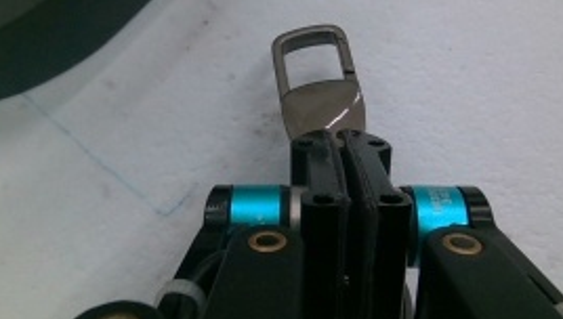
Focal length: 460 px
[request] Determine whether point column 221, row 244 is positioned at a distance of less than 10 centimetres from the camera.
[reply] yes
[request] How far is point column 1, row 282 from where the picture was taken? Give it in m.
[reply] Its depth is about 0.131 metres.
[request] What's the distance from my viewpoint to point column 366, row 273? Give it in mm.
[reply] I'd say 81 millimetres.
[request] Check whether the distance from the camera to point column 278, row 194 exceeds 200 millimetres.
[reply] no
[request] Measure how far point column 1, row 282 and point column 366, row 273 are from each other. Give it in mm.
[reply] Best guess: 108 millimetres.
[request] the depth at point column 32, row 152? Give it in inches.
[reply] Looks like 5.5 inches.
